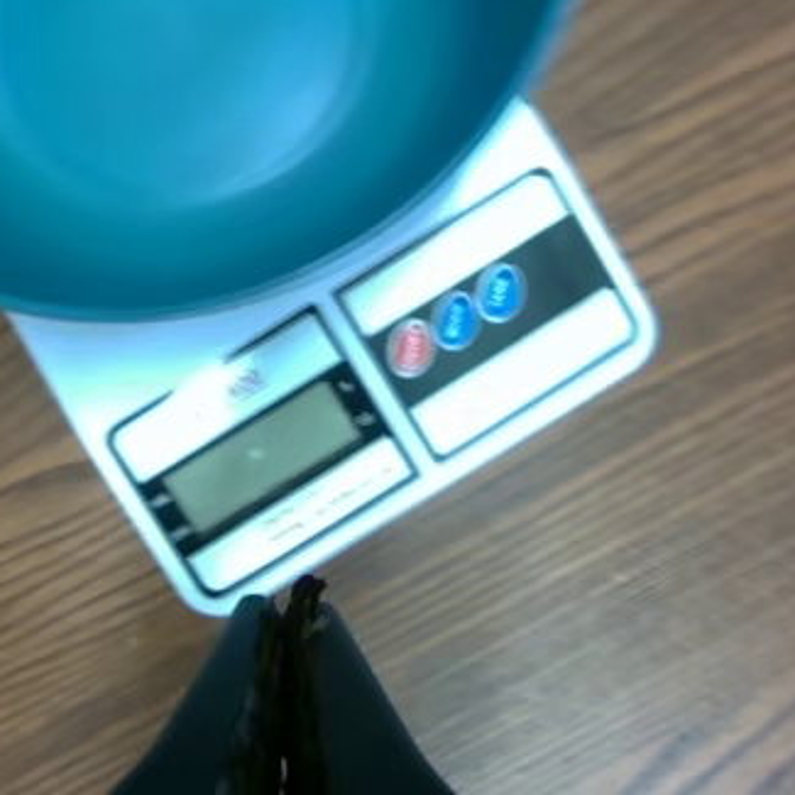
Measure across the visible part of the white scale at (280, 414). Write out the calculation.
True span ≈ 15.2 cm
Edge pixels: (102, 477), (591, 202)
Span in pixels = √((591 - 102)² + (477 - 202)²) = 561 px
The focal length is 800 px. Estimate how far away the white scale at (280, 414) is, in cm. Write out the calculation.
Depth = focal length × true span / span in pixels = 800 × 15.2 / 561 = 21.7 cm
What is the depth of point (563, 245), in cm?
21.5
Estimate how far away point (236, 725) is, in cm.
6.3
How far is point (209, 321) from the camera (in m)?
0.213
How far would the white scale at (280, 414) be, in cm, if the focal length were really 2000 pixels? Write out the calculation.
Depth = focal length × true span / span in pixels = 2000 × 15.2 / 561 = 54.2 cm
